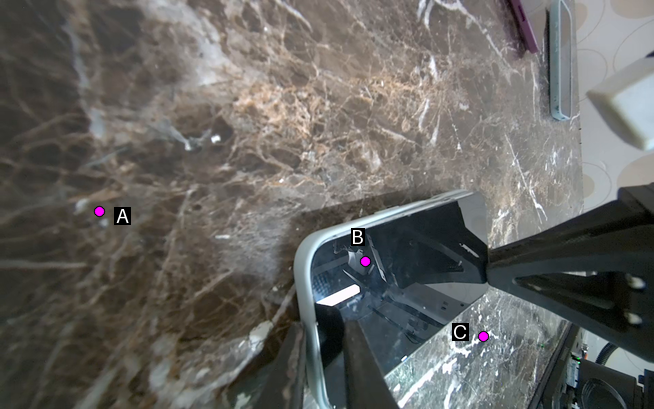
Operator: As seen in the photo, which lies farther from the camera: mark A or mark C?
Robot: mark C
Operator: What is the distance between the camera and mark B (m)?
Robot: ~0.105 meters
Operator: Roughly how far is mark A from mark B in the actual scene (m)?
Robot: ~0.094 meters
